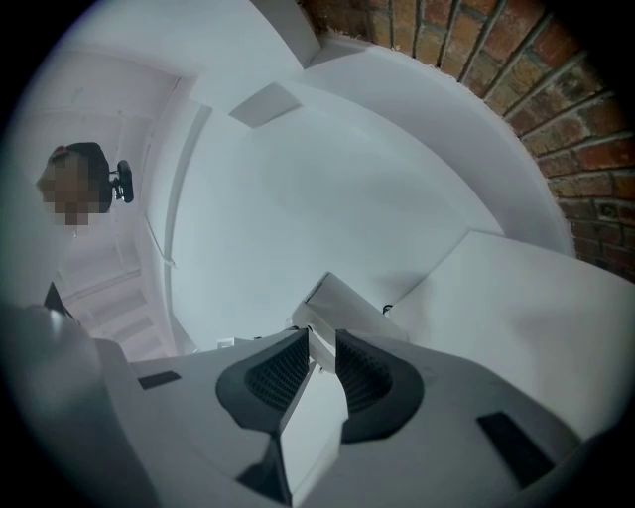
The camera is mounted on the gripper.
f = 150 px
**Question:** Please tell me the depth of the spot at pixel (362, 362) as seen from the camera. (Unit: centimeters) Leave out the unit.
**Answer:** 7.1

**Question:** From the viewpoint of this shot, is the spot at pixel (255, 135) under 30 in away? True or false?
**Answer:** true

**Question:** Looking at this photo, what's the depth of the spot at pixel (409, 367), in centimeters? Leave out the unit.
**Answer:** 5.0

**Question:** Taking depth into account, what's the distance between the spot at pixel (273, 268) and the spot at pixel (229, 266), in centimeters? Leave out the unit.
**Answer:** 26.6

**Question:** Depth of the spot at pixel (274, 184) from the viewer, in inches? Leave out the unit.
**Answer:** 18.9

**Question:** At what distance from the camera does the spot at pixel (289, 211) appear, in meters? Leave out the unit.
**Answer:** 0.486

